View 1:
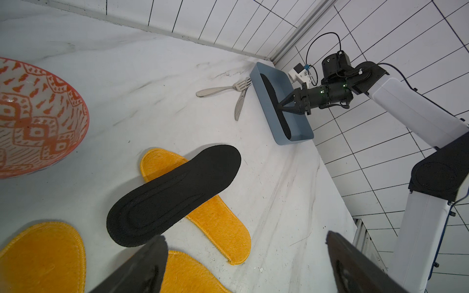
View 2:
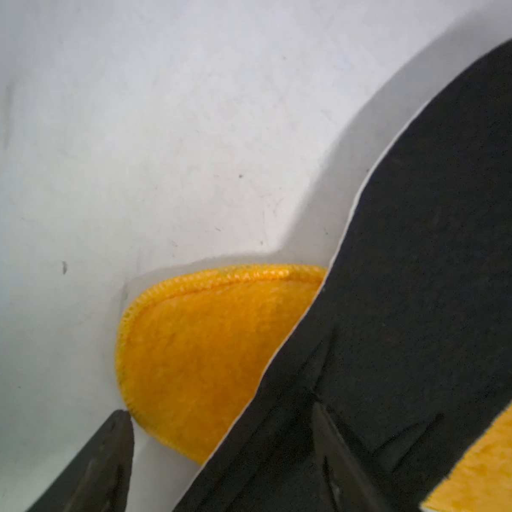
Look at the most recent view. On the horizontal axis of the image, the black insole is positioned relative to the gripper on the right.
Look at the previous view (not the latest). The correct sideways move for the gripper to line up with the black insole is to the left.
